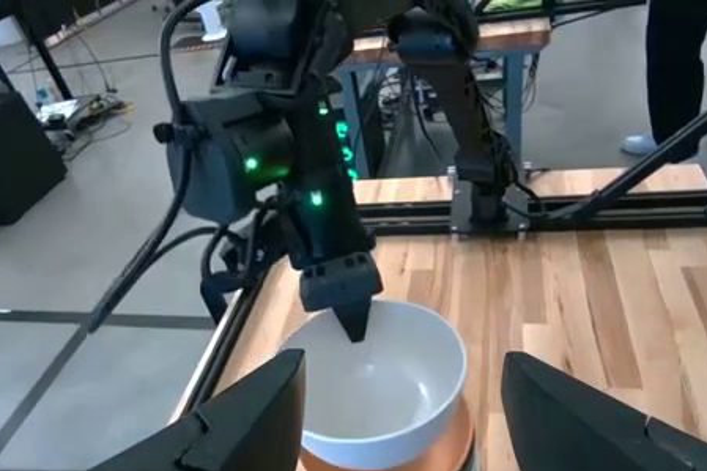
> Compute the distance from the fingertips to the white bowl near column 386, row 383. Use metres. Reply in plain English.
About 0.294m from the white bowl near column 386, row 383.
